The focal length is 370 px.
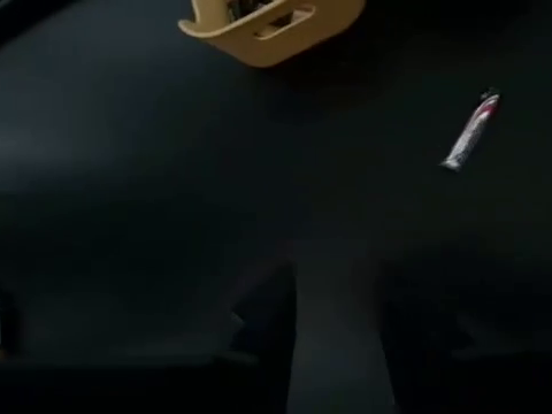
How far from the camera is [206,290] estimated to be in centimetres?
24.7

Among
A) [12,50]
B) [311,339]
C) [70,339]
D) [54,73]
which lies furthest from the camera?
[12,50]

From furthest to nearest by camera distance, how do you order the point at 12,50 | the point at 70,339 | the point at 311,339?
the point at 12,50
the point at 70,339
the point at 311,339

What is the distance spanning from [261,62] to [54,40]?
0.250m

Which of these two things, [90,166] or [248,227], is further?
[90,166]

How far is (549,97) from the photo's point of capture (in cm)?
16.9

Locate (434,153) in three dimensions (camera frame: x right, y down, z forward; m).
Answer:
(0.083, -0.028, 0.190)

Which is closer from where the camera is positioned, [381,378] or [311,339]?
[381,378]

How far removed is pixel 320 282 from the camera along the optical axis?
212 mm

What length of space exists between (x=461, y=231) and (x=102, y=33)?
324mm

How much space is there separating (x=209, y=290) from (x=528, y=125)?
0.666 ft

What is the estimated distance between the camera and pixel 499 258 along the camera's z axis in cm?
17.1

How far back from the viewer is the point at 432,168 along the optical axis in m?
0.190

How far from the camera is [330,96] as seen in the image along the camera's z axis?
0.222 m

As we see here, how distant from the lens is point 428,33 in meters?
0.199

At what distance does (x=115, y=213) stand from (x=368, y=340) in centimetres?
21.0

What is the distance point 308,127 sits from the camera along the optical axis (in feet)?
0.741

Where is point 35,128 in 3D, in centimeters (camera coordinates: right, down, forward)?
(-22.3, -7.3, 35.6)

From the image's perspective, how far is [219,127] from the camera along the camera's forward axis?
0.258m

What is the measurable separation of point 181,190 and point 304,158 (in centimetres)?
9.5

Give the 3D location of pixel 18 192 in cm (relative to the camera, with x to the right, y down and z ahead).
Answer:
(-23.7, -1.3, 35.5)

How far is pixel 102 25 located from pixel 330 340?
1.039ft

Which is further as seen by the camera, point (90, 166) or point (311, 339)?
point (90, 166)
